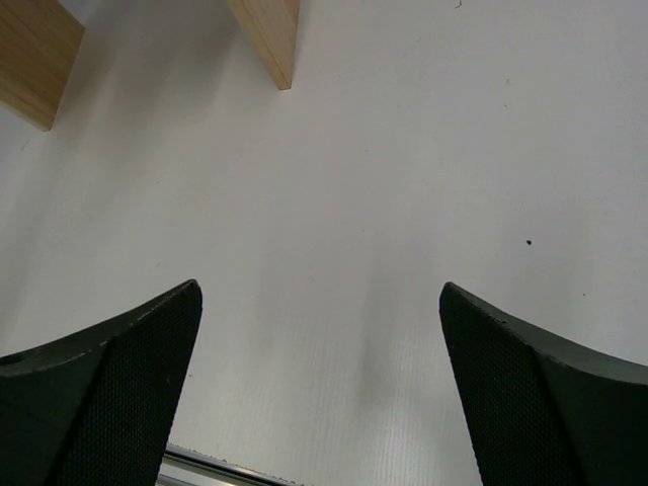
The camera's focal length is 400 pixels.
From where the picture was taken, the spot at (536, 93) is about 37 cm away.
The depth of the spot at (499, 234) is 34 cm.
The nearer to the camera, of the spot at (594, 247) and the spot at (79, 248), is the spot at (594, 247).
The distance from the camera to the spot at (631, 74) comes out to 35 cm.
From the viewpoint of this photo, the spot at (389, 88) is 42 cm away.
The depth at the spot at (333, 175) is 41 cm.
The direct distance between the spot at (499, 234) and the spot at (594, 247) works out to 7 cm.
